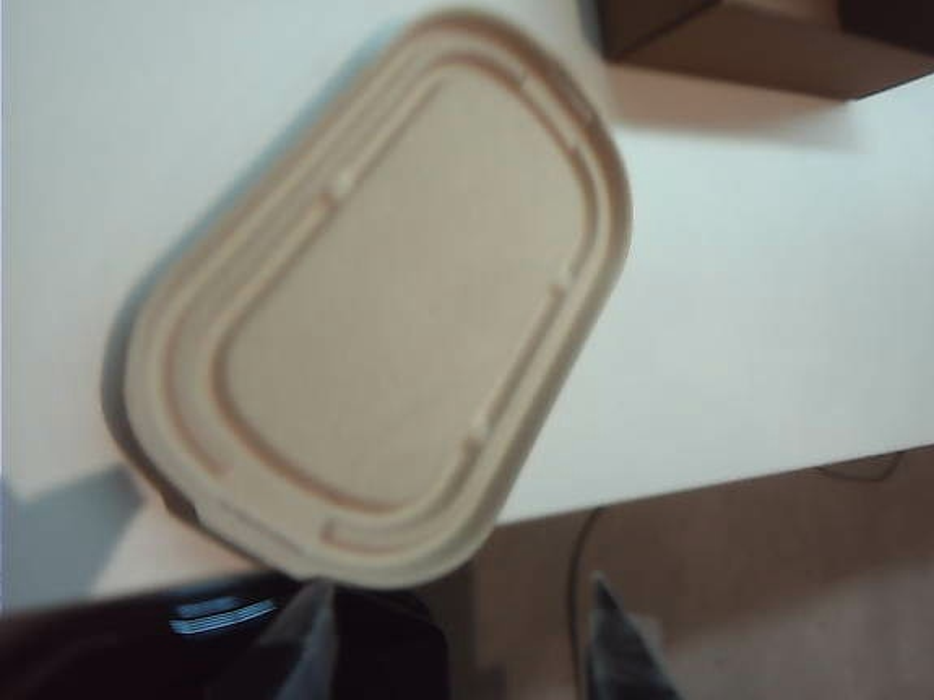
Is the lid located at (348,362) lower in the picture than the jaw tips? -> no
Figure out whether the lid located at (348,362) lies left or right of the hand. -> left
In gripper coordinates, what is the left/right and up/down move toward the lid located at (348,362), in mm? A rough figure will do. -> 49 to the left, 45 down
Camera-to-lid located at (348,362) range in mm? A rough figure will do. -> 228
